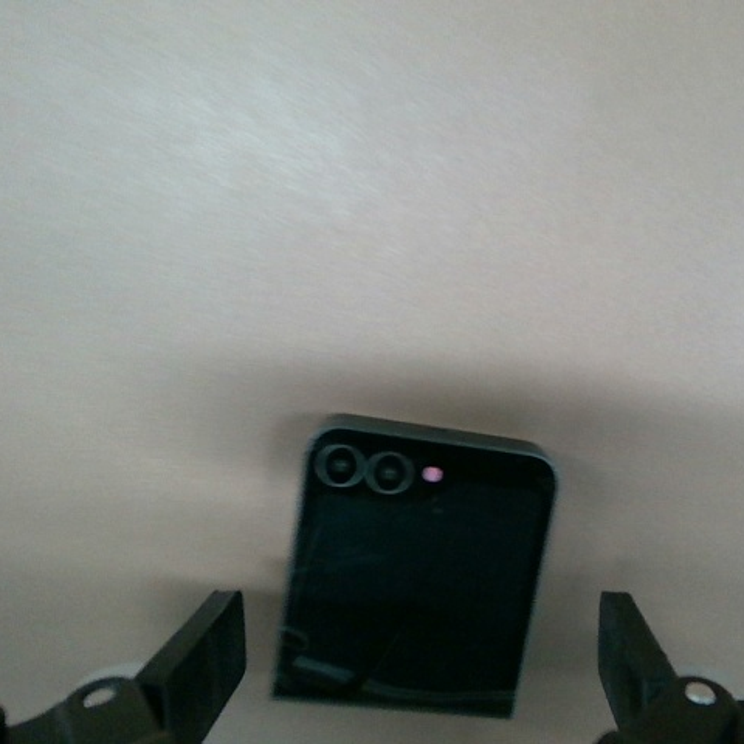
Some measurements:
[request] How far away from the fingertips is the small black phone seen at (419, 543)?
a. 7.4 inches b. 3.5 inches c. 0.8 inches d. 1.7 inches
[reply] c
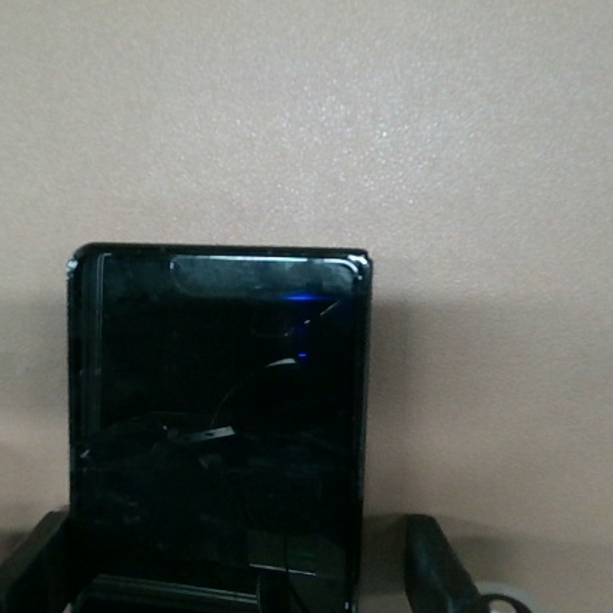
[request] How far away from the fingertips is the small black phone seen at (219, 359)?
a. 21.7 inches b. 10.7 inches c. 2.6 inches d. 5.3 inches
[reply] c
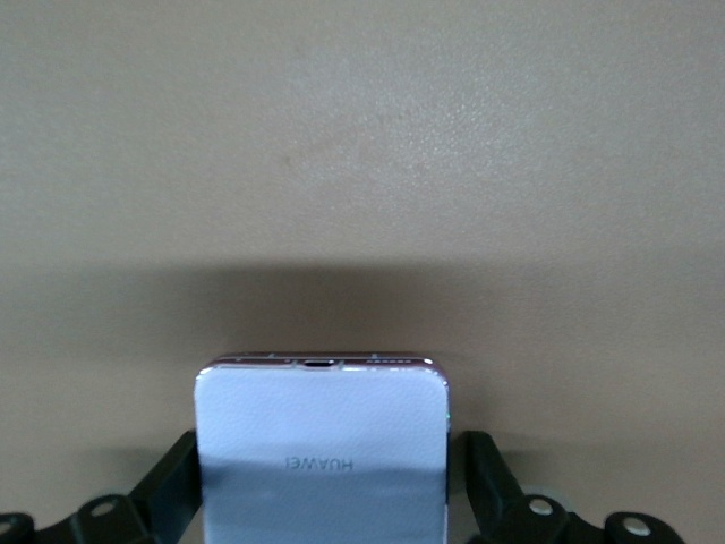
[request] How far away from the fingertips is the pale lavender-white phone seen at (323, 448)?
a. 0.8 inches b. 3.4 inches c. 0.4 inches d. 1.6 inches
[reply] d
